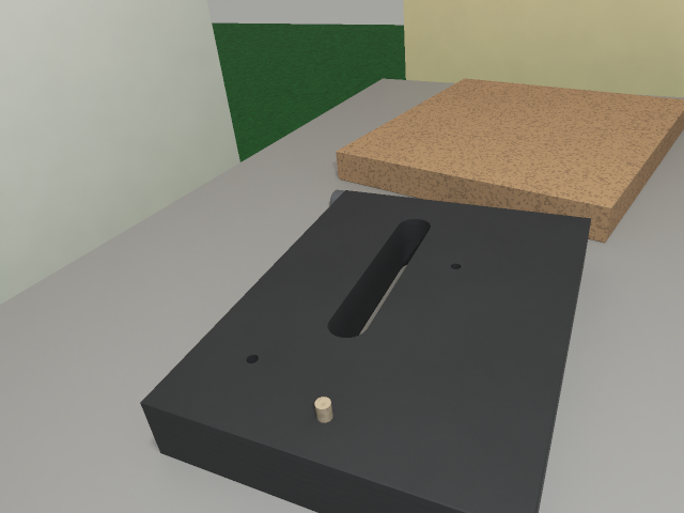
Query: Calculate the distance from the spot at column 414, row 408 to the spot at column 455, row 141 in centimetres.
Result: 27.1
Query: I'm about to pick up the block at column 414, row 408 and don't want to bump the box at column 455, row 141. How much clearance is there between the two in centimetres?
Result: 2.8
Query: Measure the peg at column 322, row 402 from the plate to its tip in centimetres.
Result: 0.7
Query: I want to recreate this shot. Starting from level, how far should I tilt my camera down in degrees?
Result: 32
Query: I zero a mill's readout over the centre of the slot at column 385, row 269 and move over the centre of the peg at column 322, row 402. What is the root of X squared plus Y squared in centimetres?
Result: 9.5
